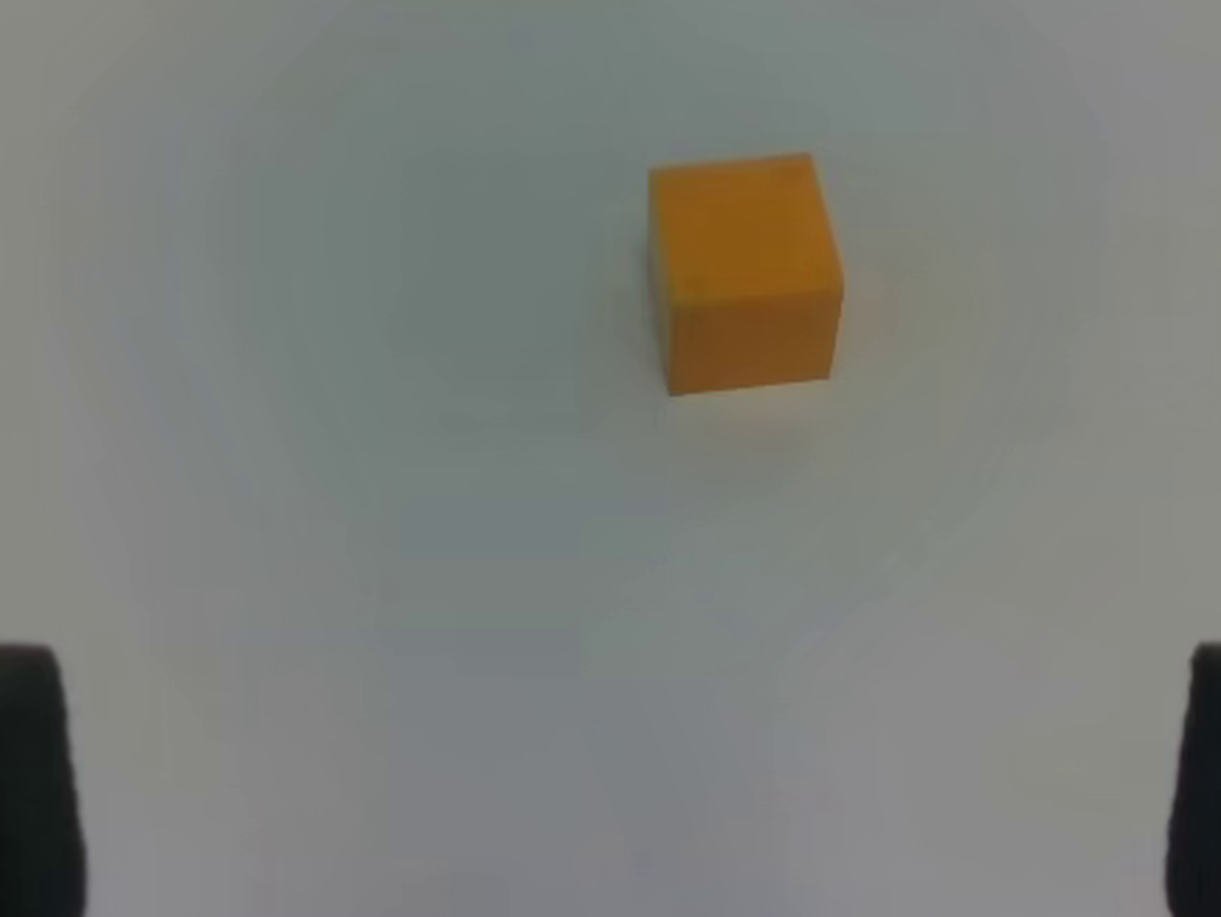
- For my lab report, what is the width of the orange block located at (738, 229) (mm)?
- 41 millimeters.
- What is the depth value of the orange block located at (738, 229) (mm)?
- 390 millimeters.
